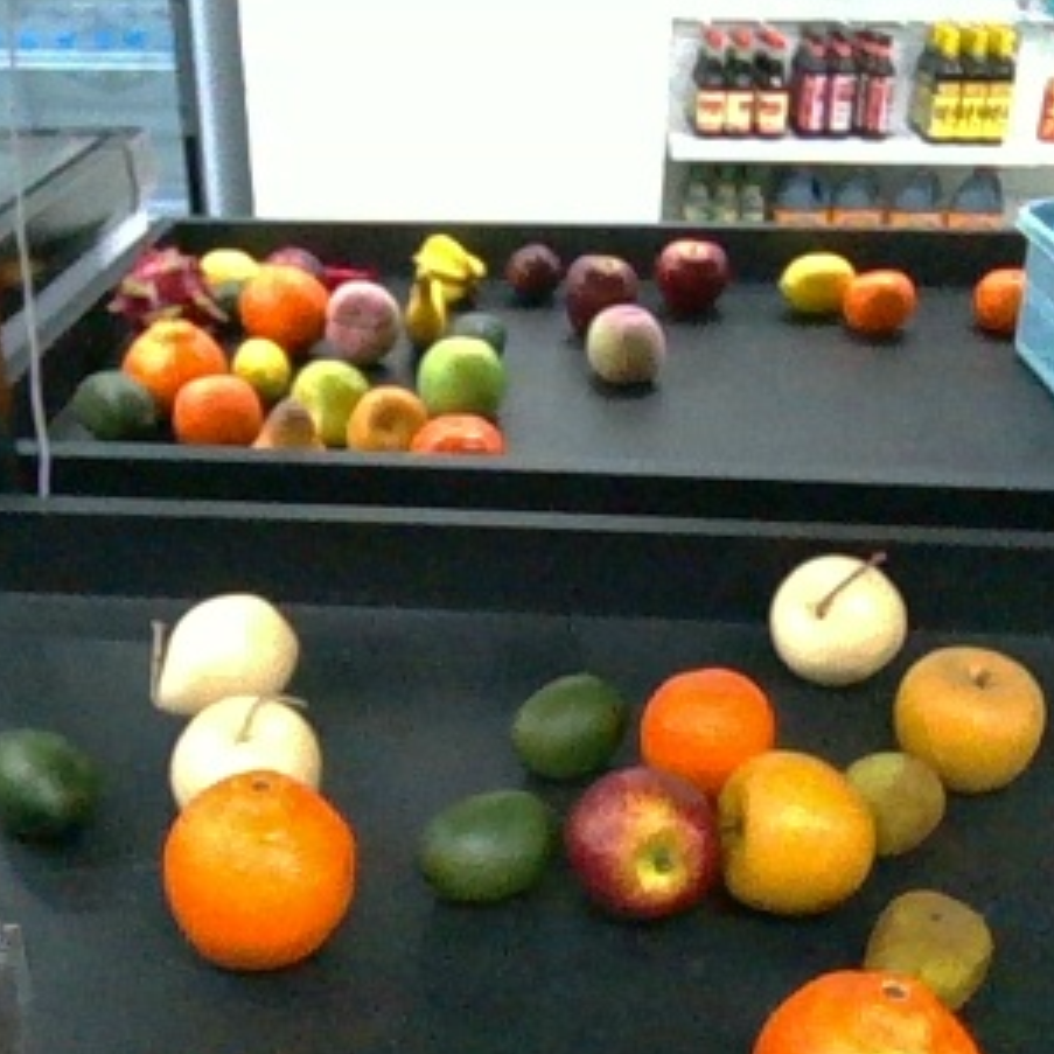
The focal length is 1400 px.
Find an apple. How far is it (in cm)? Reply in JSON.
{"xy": [646, 824], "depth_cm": 72.0}
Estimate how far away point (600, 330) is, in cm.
147.1
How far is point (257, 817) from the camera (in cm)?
68.5
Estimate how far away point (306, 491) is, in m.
1.14
